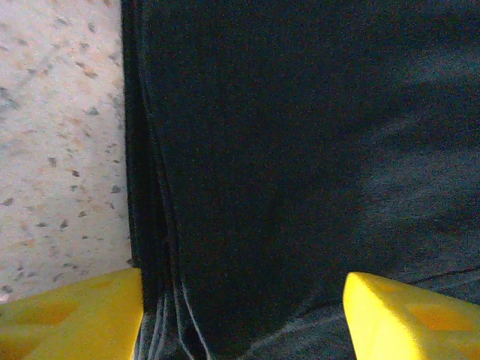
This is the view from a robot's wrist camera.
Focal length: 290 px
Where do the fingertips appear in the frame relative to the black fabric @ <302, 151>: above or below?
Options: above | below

below

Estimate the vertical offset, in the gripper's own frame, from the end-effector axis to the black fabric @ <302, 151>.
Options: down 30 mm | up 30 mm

up 30 mm

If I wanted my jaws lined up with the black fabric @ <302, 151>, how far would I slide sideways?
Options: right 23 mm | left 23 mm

right 23 mm

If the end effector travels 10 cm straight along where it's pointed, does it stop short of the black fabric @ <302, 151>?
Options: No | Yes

No

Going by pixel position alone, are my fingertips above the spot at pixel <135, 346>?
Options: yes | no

yes

